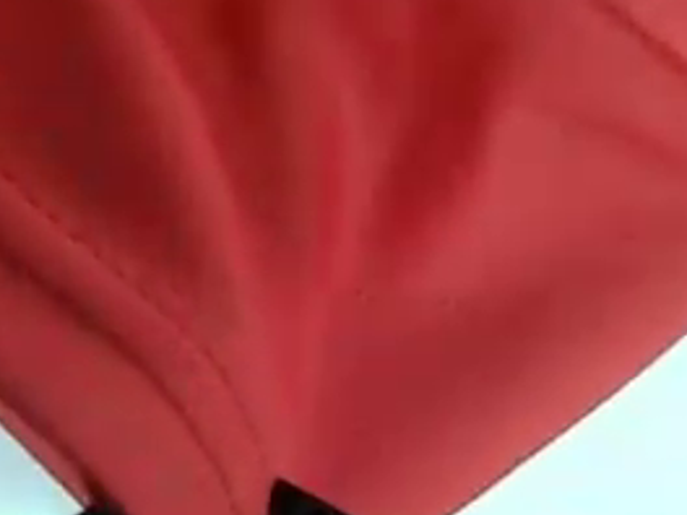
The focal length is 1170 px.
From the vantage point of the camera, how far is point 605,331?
154 mm

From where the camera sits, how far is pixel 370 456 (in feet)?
0.483

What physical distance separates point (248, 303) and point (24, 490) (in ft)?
0.117

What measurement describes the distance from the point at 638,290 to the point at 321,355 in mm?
43

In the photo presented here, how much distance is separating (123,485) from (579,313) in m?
0.064

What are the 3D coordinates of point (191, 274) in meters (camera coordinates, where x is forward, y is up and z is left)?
(0.134, -0.002, 0.017)

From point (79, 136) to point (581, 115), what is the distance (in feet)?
0.203

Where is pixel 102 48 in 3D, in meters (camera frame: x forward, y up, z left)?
(0.130, 0.023, 0.027)

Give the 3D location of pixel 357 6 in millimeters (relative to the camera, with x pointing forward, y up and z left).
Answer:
(142, 30, -2)

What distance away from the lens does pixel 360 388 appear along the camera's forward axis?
14.7 cm

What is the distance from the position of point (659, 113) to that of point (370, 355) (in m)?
0.047

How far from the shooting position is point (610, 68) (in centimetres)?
14.8

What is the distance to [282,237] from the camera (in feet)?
0.459

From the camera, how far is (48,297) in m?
0.130

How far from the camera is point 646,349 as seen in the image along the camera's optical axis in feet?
0.516

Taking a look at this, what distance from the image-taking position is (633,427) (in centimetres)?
16.6

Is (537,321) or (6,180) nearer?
(6,180)

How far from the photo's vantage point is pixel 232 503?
4.91 inches

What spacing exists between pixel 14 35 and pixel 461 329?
0.212ft
